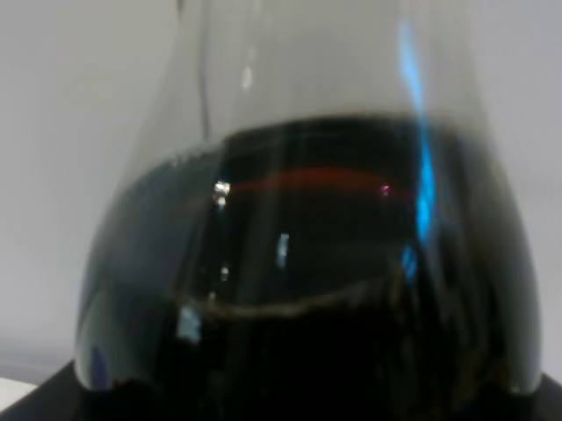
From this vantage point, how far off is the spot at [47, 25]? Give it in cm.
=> 22.1 cm
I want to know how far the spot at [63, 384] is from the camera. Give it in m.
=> 0.088 m
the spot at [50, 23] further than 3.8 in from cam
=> Yes
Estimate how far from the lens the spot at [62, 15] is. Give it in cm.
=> 21.9 cm
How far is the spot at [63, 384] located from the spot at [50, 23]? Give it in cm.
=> 17.9 cm
